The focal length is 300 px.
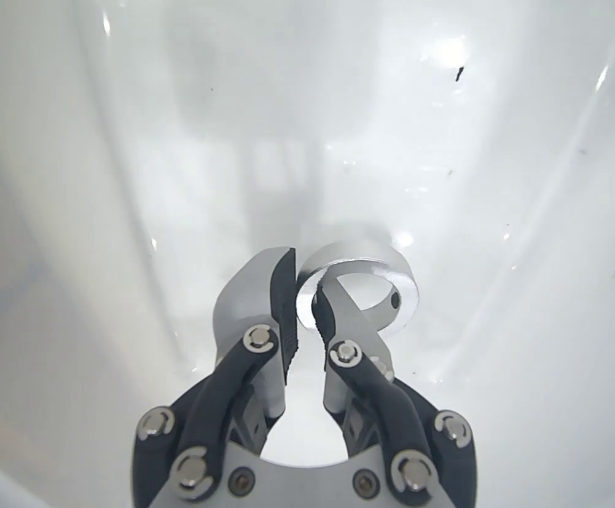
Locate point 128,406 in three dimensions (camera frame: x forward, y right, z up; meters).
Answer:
(0.183, -0.120, -0.101)

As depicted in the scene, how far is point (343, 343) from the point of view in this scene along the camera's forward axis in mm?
90

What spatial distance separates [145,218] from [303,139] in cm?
7.6

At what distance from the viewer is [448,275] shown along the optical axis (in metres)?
0.146

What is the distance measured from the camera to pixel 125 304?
0.155 metres

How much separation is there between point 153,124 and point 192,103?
1.7 cm

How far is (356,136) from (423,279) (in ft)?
0.253

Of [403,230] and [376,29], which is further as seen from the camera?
[403,230]

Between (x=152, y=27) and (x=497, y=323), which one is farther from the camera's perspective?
(x=497, y=323)

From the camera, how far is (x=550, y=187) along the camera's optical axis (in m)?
0.122

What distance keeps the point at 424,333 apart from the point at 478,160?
0.098 m

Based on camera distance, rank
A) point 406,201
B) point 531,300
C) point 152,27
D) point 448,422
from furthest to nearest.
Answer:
point 531,300 → point 406,201 → point 152,27 → point 448,422

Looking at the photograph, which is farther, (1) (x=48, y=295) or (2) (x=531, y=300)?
(2) (x=531, y=300)

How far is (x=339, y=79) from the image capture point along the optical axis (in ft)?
0.331

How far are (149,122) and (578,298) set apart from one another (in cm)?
22.7

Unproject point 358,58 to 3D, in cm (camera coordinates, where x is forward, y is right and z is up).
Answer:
(9.8, 1.7, 6.3)

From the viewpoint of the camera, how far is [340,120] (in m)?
0.108

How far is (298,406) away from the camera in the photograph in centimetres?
20.3

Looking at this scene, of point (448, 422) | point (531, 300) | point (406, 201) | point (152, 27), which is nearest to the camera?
point (448, 422)

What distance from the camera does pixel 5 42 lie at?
92mm

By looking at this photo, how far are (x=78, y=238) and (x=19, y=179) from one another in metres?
0.032

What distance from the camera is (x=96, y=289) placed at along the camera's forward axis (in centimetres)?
14.9

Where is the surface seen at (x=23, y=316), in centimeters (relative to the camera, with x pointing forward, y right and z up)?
(12.0, -12.6, -2.7)
